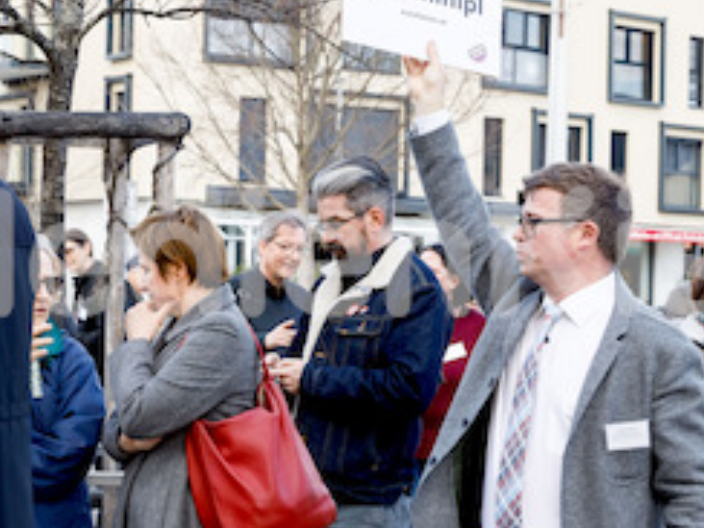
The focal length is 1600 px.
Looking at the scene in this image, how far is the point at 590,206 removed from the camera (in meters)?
3.88

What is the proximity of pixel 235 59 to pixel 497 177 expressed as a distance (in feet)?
47.7

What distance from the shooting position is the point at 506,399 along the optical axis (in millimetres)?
3968

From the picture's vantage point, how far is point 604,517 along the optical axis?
3.67 meters

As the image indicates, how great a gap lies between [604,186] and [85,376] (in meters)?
1.77

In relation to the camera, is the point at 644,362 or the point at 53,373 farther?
the point at 53,373

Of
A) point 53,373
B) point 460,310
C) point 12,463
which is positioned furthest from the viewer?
point 460,310

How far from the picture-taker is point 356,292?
17.7ft

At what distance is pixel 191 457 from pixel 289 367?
1.03 m

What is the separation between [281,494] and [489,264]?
0.86 m

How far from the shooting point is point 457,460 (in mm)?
4092

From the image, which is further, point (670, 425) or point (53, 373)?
point (53, 373)

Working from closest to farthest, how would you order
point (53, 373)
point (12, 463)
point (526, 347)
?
point (12, 463) → point (526, 347) → point (53, 373)

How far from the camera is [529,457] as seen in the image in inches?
150

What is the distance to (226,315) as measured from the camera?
14.9 ft

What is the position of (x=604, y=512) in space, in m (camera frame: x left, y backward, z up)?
(-0.57, -3.67, -0.56)

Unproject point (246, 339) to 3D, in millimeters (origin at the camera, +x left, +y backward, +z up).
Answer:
(300, -4551, -213)

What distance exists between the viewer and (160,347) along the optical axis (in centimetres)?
464

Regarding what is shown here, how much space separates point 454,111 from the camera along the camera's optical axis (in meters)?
35.3

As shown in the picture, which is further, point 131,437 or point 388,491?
point 388,491

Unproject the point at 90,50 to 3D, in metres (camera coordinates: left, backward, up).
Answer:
(6.47, -39.53, 5.29)

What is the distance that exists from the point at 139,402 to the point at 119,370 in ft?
0.67

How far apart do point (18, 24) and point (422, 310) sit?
7.36ft
